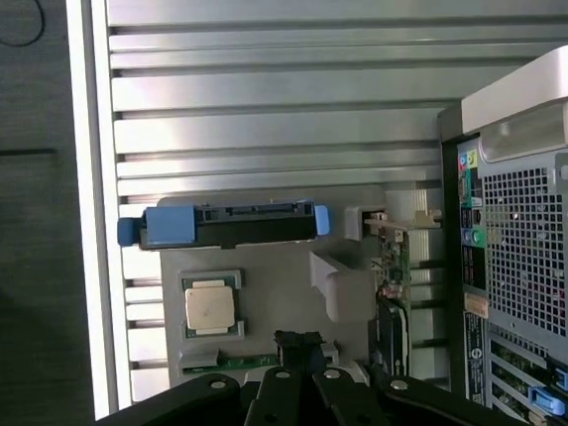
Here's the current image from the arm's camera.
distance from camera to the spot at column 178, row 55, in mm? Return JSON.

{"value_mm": 374}

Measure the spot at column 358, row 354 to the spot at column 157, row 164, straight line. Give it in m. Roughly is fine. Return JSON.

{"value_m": 0.27}

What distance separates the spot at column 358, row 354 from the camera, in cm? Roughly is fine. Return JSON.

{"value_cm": 37}

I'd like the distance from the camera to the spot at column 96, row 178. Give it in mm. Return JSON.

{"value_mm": 372}

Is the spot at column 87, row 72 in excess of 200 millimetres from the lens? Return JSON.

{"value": true}

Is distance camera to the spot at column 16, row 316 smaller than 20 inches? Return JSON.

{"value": false}

